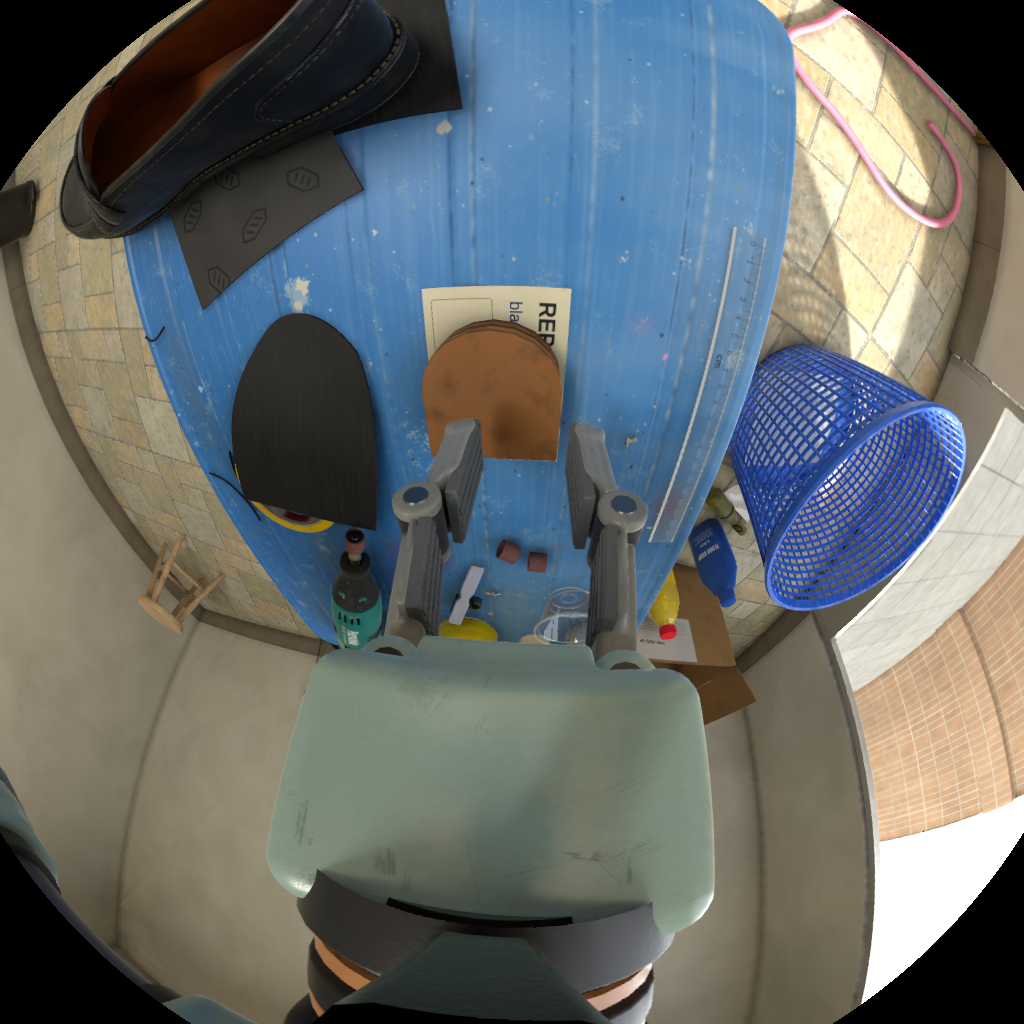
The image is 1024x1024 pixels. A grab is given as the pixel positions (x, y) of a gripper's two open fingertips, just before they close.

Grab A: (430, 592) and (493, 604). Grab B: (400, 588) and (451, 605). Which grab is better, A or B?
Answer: A

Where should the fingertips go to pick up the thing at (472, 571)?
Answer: [[430, 590], [497, 598]]

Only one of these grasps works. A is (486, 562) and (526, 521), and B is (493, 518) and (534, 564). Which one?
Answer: A

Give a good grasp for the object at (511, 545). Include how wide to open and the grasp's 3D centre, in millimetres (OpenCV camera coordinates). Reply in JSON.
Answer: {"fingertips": [[488, 563], [526, 521]], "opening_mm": 56, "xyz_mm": [-4, 23, 263]}

